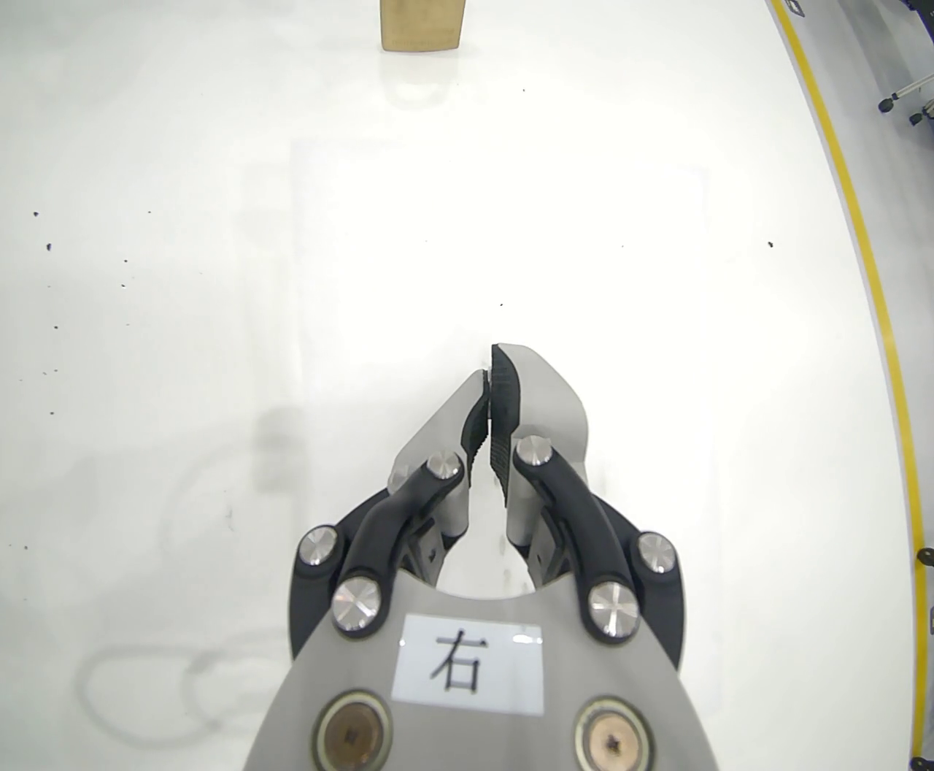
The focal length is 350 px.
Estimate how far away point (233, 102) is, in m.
0.17
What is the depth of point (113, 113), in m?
0.15
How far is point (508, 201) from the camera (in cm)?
18.3
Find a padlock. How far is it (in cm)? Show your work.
Position in the image: (422, 25)
Opposite edges: (380, 25), (461, 25)
Size in pixels = 461 − 380 = 81 px
Real size ≈ 4.3 cm
Depth = focal length × real size / size in pixels = 350 × 4.3 / 81 = 18.6 cm
